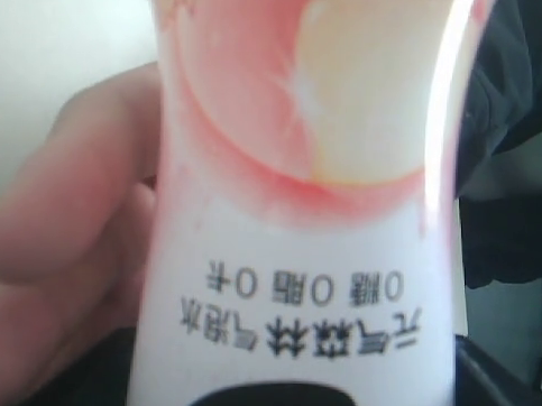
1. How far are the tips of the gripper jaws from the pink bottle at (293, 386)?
0.050 meters
